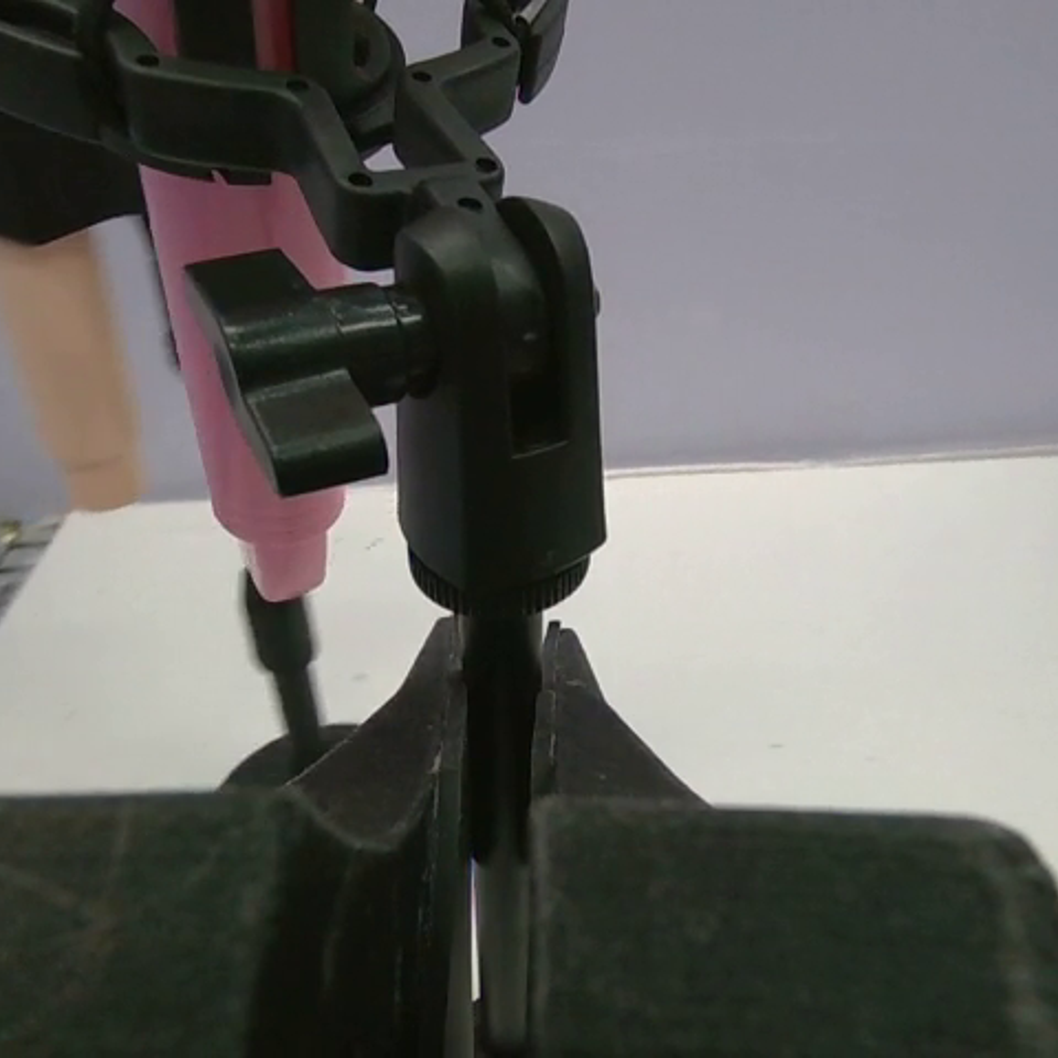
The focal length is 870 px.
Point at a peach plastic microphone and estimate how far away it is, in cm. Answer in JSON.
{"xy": [49, 287], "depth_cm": 23.9}
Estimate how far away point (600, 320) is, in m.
0.617
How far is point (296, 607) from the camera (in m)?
0.329
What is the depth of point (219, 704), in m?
0.472
